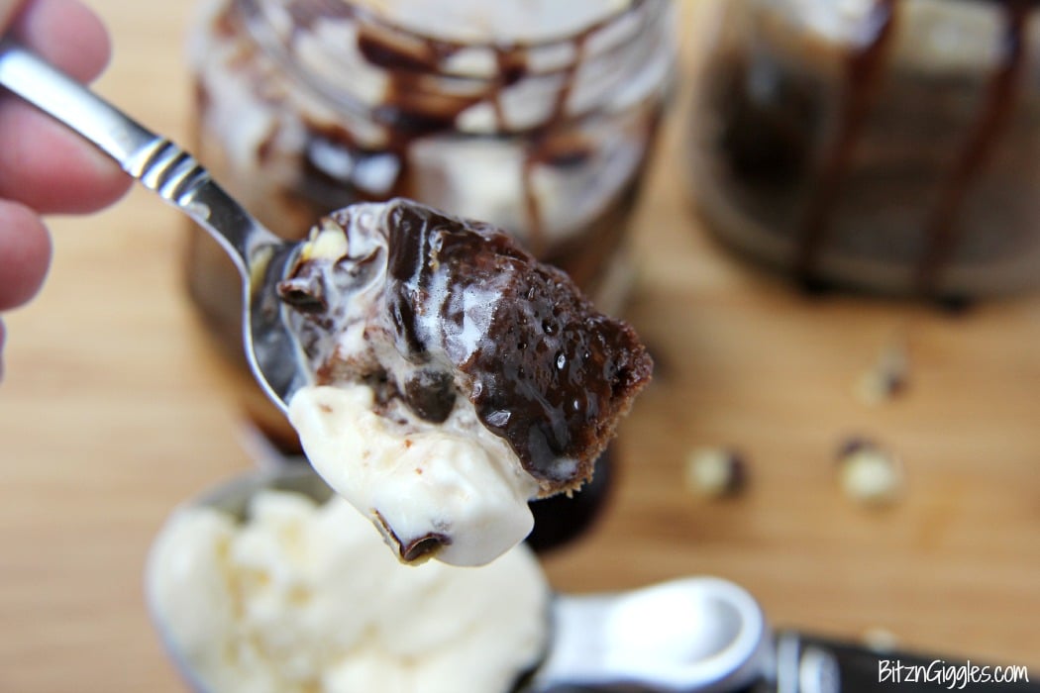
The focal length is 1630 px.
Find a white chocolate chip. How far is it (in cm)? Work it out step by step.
Position in the image: (713, 471)
Edge pixels: (684, 468), (744, 475)
Apparent size = sqrt((744 - 684)**2 + (475 - 468)**2) = 60 px
True size ~ 1.0 cm
Distance from the camera = focal length * true size / apparent size = 1630 * 1.0 / 60 = 27.2 cm
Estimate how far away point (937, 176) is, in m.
0.282
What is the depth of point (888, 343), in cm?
30.1
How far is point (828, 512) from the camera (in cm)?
27.4
